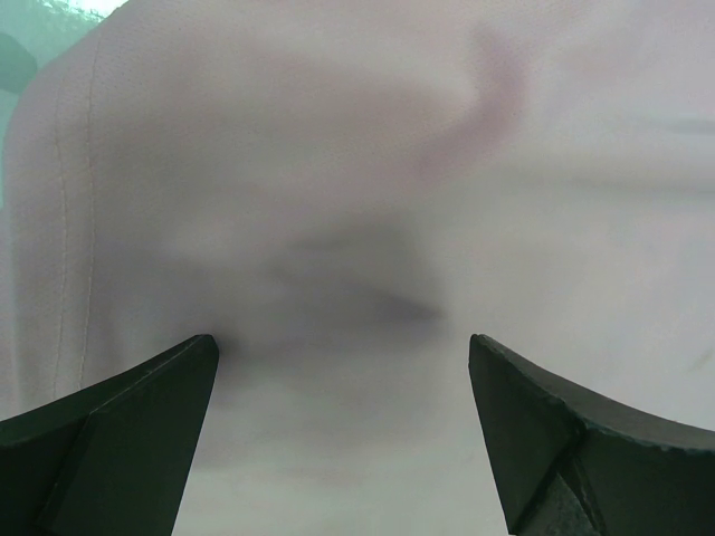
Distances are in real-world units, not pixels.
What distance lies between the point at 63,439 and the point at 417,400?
0.435 ft

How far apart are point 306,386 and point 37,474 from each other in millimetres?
104

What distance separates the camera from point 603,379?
0.201 meters

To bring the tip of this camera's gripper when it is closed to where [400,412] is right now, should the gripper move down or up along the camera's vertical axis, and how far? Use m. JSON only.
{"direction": "down", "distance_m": 0.034}

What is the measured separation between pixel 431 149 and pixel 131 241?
0.099 meters

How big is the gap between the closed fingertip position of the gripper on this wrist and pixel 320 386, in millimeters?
29

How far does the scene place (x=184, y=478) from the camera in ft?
0.400

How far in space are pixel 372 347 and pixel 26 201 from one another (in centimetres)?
11.9

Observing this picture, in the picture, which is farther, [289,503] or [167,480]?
[289,503]

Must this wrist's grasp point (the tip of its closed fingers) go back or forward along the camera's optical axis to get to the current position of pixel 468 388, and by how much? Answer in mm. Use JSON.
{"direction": "forward", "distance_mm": 36}

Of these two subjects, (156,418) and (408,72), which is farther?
(408,72)

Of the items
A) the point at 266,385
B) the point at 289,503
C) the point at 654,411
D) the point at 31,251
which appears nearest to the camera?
the point at 31,251

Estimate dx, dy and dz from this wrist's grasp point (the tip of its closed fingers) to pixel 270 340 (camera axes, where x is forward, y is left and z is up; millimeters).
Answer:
(7, 25, 0)

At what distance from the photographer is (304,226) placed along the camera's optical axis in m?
0.143

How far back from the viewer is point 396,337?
6.57 inches

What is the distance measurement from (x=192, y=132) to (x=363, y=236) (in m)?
0.062

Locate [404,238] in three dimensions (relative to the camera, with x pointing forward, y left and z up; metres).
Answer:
(0.153, -0.014, 0.012)

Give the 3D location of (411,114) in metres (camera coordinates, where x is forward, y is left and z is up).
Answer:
(0.138, -0.015, 0.050)

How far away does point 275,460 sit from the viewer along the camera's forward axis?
0.575 feet

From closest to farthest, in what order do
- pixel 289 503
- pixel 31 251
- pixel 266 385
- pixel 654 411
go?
pixel 31 251 < pixel 266 385 < pixel 289 503 < pixel 654 411

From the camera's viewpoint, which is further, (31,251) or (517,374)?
(31,251)

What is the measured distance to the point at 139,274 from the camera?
0.137 meters

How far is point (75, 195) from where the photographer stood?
0.409 ft

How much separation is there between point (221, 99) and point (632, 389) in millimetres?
218

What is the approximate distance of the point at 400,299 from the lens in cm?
16.1

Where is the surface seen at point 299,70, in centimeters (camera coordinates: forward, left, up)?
(12.6, 1.9, 5.9)

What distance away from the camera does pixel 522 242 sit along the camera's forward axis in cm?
16.4
